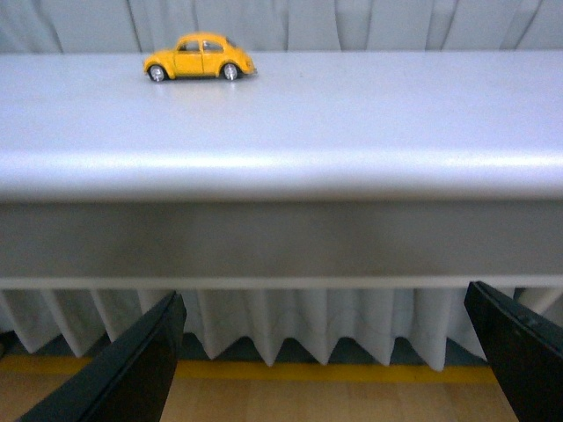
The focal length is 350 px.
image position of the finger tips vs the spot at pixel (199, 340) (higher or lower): Higher.
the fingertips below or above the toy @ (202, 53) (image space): Below.
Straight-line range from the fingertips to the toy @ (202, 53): 13.0 inches.
